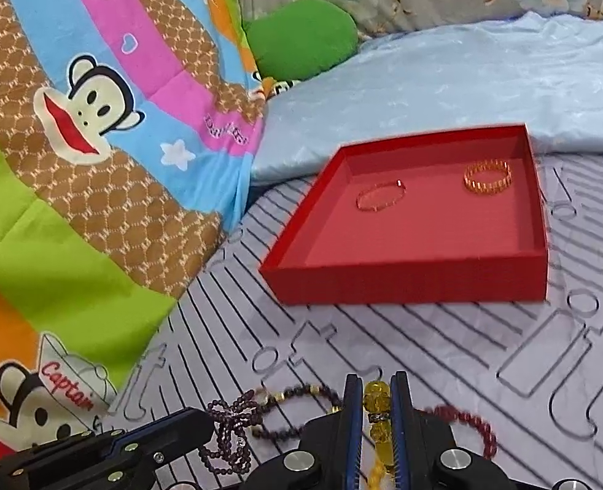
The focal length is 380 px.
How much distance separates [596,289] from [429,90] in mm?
478

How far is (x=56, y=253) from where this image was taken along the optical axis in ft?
1.392

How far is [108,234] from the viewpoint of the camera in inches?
19.45

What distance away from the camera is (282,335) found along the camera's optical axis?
33.4cm

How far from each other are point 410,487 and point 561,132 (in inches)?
17.43

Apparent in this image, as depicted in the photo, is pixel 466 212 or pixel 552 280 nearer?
pixel 552 280

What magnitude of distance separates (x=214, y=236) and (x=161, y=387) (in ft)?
0.812

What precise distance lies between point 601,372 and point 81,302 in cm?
54.1

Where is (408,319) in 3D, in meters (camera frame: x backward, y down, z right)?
(-0.284, 0.058, 0.083)

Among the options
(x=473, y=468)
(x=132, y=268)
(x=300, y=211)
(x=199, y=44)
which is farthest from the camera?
(x=199, y=44)

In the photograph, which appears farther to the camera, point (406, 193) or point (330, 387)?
point (406, 193)

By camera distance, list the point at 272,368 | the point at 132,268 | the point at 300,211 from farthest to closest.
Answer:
the point at 132,268
the point at 300,211
the point at 272,368

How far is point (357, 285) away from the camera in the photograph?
0.300 meters

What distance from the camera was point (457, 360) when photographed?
0.780 ft

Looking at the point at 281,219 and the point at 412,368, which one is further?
the point at 281,219

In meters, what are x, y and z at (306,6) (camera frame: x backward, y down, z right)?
(-1.024, -0.746, -0.024)

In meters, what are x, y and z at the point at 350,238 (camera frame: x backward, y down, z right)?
(-0.404, -0.007, 0.052)

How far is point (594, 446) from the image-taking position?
0.146 metres

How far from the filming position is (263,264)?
0.343 meters

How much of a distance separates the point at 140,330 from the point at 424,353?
35.5cm

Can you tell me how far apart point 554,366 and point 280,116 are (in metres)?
0.679

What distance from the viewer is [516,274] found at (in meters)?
0.231

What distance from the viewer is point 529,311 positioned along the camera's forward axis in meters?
0.239
